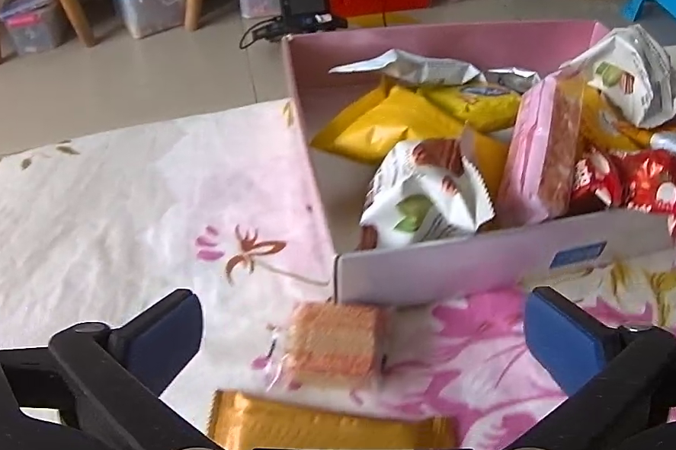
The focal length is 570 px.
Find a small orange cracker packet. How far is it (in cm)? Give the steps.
Location: (335, 340)
Endpoints: (286, 344), (383, 346)
Size in pixels = √((383 − 286)² + (346 − 344)²) = 97 px
True size ≈ 4.3 cm
Distance from the camera = focal length × true size ÷ size in pixels = 570 × 4.3 ÷ 97 = 25.3 cm
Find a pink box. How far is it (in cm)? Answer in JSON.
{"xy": [465, 264], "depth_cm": 25.7}
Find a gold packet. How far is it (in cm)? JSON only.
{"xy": [328, 428], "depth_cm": 21.8}
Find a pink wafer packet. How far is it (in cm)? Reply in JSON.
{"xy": [545, 146], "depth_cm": 26.4}
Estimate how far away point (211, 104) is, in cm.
95.5
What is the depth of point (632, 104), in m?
0.337
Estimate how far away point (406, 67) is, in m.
0.344
